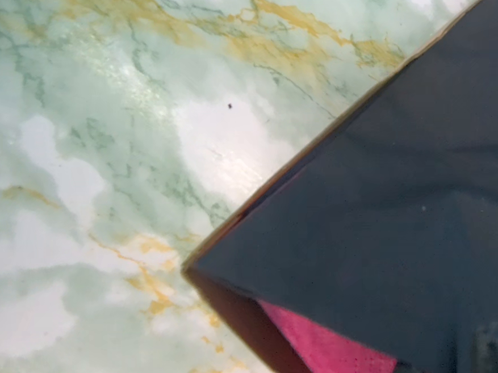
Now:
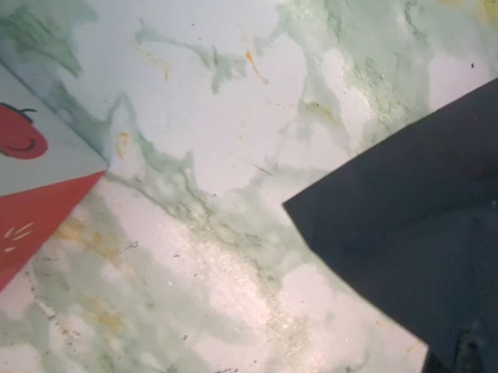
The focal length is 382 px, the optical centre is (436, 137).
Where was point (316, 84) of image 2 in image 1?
[14, 163]
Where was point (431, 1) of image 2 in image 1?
[167, 46]
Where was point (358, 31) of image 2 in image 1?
[71, 90]
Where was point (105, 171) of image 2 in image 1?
out of view
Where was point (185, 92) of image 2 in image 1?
out of view
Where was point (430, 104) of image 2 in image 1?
[185, 157]
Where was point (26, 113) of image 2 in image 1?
out of view
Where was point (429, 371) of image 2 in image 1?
on the gripper
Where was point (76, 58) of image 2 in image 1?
out of view
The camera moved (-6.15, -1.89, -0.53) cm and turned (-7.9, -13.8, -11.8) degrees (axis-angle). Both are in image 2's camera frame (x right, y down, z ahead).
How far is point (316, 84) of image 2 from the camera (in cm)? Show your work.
Match in image 1: (14, 163)
Lens distortion: small
With the camera's turn undone = (14, 163) rotated by (7.9, 13.8, 11.8) degrees = (181, 47)
Parallax in x = 181 − 316 = -135 px
Pixels from centre = 181 − 436 = -255 px
Depth = (focal length × move right − pixels from centre × move ahead) / parallax = (382 × (-6.15) − (-255) × (-0.53)) / (-135) = (-2349.3 − 135.15) / (-135) = -2484.45 / (-135) = 18.4 cm
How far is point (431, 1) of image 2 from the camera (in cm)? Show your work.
Match in image 1: (167, 46)
Lens distortion: small, but non-square pixels can throw off triangulation
Depth by eye ≈ 18.6 cm
